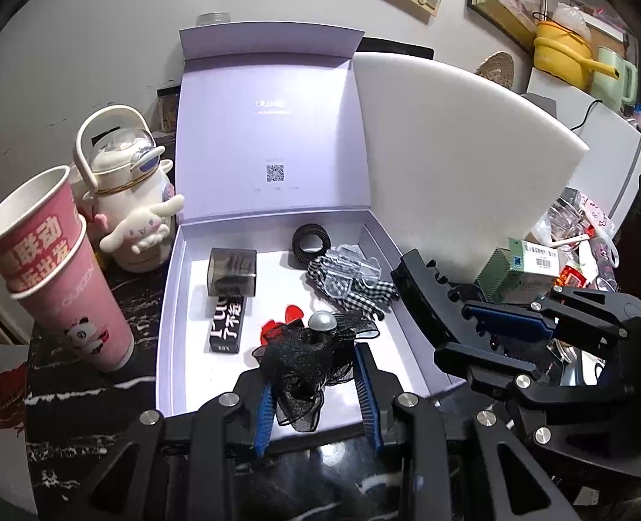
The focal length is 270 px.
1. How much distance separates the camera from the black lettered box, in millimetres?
The camera is 220 millimeters from the black lettered box.
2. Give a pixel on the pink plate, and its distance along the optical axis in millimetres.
I'd need a view that shows the pink plate, and this one doesn't.
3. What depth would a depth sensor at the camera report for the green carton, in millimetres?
About 252 millimeters from the camera.
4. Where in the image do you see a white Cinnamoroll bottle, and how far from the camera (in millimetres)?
(134, 194), 209 millimeters
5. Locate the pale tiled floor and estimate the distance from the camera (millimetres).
No pale tiled floor in view, so I can't say.
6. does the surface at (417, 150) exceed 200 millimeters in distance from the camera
yes
